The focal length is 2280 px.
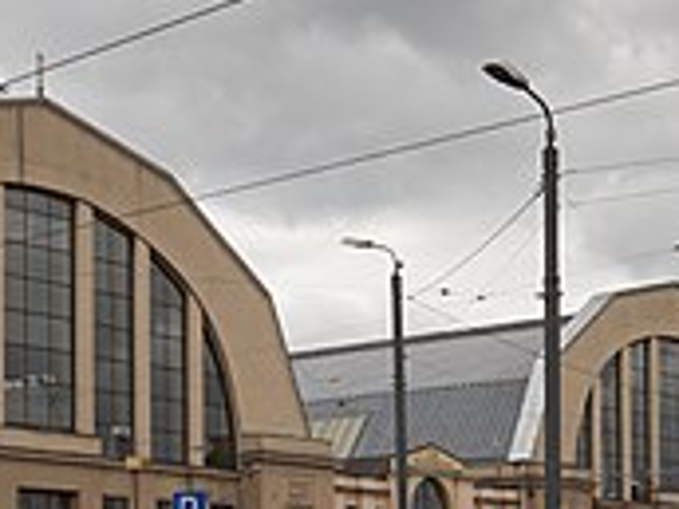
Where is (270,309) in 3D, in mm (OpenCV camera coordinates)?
(-2302, 1834, 75798)

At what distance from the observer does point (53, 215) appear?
2668 inches

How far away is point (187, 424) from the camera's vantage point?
72.5 m

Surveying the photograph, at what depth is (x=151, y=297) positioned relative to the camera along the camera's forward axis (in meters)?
71.6

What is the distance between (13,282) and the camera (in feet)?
218

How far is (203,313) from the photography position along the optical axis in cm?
7293

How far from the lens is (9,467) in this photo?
2583 inches

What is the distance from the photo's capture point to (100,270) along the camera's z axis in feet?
228

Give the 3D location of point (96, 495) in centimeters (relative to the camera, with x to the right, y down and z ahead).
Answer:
(-736, 731, 6885)

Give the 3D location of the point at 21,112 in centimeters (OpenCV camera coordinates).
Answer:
(-928, -416, 6632)

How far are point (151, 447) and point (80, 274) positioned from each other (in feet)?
20.9

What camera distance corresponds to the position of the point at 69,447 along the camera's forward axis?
67636 millimetres

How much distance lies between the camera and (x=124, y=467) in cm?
6968
